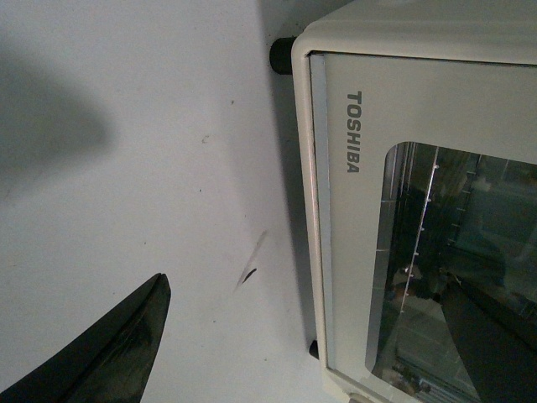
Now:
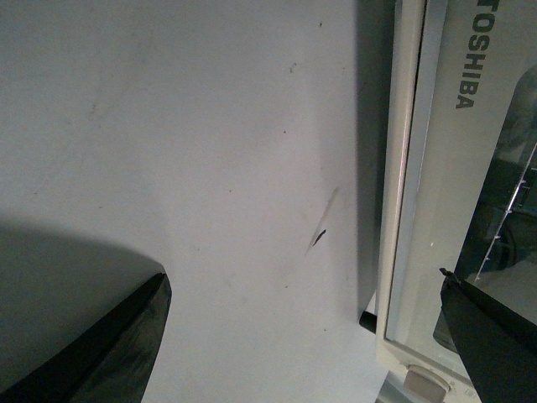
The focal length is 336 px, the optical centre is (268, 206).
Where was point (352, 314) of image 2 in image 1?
[299, 343]
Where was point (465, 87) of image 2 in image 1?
[351, 157]
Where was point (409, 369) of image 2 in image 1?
[350, 397]
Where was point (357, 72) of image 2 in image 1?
[277, 134]
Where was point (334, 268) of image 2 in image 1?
[270, 302]
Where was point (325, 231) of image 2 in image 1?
[255, 269]
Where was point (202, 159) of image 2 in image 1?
[114, 220]
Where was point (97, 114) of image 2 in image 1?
[13, 195]
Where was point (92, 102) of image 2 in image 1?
[8, 187]
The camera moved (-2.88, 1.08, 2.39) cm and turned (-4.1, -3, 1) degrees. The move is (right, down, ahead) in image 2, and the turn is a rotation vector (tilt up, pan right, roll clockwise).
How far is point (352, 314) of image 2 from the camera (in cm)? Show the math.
Match in image 1: (299, 343)
Lens distortion: small
With the camera's turn undone = (299, 343) rotated by (4.1, 3, -1) degrees = (318, 316)
Disparity in x = 318 − 352 = -34 px
Pixels from centre = 318 − 268 = 50 px
Depth = (focal length × move right − pixels from centre × move ahead) ÷ disparity = (336 × (-2.88) − 50 × 2.39) ÷ (-34) = (-967.68 − 119.5) ÷ (-34) = -1087.18 ÷ (-34) = 32.0 cm
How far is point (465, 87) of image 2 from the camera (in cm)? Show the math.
Match in image 1: (351, 157)
Lens distortion: small
With the camera's turn undone = (351, 157) rotated by (4.1, 3, -1) degrees = (370, 130)
Disparity in x = 370 − 465 = -95 px
Pixels from centre = 370 − 268 = 102 px
Depth = (focal length × move right − pixels from centre × move ahead) ÷ disparity = (336 × (-2.88) − 102 × 2.39) ÷ (-95) = (-967.68 − 243.78) ÷ (-95) = -1211.46 ÷ (-95) = 12.8 cm
